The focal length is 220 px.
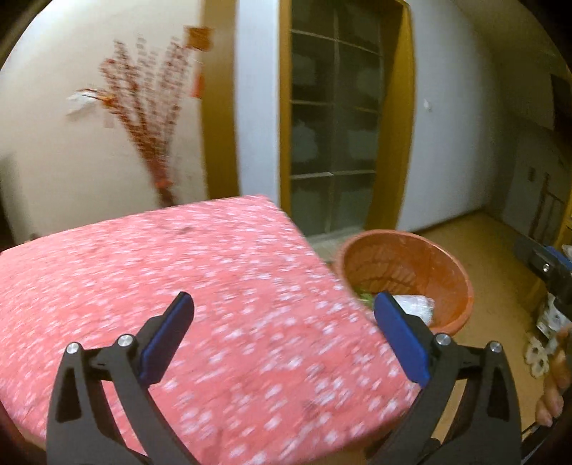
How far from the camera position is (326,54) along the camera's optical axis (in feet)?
3.480

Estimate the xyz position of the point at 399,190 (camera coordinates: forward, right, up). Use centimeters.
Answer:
(147.6, 86.4, 33.4)

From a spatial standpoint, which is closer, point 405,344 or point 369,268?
point 405,344

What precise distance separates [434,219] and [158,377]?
246.5cm

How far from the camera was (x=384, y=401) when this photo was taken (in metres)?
0.149

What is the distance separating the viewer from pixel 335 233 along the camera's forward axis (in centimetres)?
186.3

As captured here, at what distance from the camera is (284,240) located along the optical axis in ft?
1.330

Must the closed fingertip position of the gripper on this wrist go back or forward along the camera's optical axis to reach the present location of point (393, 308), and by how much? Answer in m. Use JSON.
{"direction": "back", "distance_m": 0.036}

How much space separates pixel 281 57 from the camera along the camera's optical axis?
77.1 cm

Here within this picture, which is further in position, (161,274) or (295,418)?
(161,274)

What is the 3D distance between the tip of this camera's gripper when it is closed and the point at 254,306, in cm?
15.3

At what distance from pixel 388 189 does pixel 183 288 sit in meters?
1.659

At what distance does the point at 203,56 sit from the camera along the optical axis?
60.8 centimetres

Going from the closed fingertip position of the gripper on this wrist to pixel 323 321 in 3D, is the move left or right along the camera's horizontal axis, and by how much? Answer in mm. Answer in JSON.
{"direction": "right", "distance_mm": 45}

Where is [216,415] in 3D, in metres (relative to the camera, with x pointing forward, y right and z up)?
(0.141, -0.062, -0.163)

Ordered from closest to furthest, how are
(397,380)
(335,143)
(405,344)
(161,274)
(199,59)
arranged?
(405,344) → (397,380) → (161,274) → (199,59) → (335,143)

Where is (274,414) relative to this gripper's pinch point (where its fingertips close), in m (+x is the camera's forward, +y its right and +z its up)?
(0.017, -0.010, -0.126)

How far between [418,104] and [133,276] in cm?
183.7

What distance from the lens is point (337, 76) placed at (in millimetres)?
1179

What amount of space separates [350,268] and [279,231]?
0.159m

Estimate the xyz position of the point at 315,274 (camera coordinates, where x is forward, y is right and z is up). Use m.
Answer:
(0.324, 0.046, -0.059)

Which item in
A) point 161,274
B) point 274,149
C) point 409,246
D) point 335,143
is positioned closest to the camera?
point 161,274

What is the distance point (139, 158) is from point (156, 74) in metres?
0.390

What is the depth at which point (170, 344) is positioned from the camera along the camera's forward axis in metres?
0.079

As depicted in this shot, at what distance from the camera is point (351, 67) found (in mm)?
1163

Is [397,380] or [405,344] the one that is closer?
[405,344]

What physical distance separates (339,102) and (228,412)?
162.3cm
